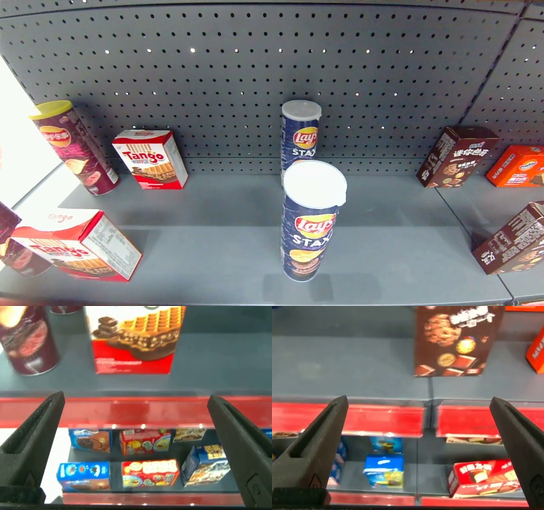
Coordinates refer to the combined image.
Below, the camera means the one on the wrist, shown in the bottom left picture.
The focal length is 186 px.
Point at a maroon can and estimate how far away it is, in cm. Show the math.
Pixel: (25, 340)
Edge pixels: (1, 344), (45, 320)
Apparent span = √((45 − 1)² + (344 − 320)²) = 50 px
True span ≈ 5.9 cm
Depth = focal length × true span / apparent span = 186 × 5.9 / 50 = 21.9 cm
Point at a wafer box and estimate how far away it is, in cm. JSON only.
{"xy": [136, 340], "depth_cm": 20.7}
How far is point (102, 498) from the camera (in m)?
0.521
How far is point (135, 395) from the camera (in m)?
0.226
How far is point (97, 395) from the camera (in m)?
0.226
